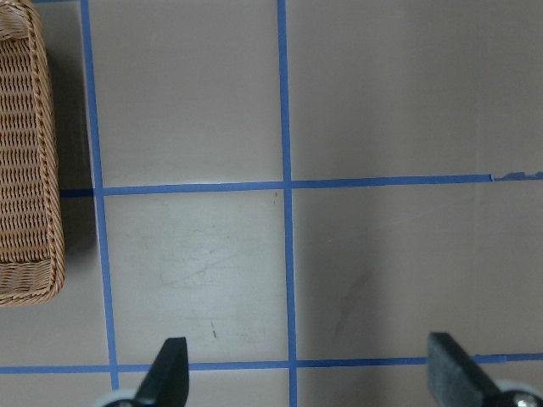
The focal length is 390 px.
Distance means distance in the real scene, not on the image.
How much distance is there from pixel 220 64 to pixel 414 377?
1.558 feet

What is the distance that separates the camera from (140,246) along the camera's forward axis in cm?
50.7

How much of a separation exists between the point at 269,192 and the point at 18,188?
1.032ft

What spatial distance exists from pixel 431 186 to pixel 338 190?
0.12 meters

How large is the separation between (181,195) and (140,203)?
0.06 meters

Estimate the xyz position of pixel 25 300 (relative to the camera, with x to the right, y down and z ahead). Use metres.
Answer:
(-0.287, 0.112, 0.448)

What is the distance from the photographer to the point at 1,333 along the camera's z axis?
0.52m

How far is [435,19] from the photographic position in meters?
0.47

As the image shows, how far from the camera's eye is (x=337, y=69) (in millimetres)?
478

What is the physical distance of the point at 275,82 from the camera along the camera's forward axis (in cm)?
48.1

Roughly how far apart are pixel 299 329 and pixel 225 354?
105 mm

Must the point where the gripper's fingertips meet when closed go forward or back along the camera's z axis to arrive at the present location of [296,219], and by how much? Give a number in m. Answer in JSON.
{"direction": "forward", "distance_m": 0.339}

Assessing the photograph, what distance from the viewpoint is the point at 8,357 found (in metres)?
0.53

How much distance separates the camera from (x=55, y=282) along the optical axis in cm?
44.8

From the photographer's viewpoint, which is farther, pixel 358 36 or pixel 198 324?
pixel 198 324

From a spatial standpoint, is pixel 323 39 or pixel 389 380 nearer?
pixel 323 39

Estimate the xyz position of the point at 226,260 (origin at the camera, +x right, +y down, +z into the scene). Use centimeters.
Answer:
(-6.2, 7.5, 50.7)

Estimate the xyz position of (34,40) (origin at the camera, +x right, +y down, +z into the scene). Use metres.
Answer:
(-0.258, -0.174, 0.418)

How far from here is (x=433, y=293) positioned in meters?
0.51

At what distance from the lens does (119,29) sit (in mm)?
478

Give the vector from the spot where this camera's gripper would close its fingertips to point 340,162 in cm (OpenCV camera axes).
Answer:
(7.0, -10.9, 33.0)

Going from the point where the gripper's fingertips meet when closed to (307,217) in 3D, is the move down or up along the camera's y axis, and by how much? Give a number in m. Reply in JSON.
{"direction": "up", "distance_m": 0.040}

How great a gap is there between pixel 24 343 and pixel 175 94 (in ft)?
1.28

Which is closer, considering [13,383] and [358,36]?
[358,36]

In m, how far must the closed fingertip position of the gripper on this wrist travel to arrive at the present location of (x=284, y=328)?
0.37
